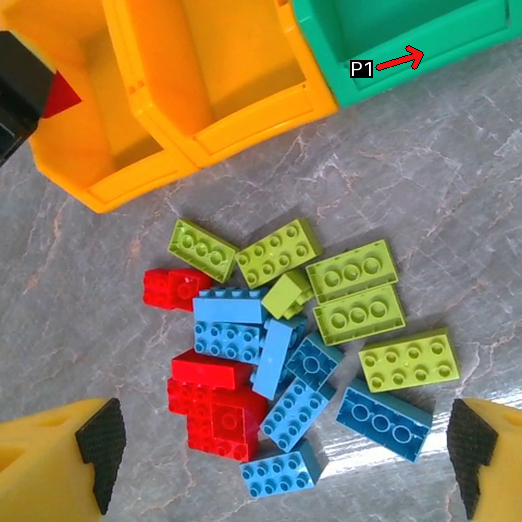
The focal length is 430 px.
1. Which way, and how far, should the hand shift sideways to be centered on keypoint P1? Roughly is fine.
3 inches to the right
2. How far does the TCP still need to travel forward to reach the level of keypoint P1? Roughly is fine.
8 inches
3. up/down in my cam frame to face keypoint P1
Up
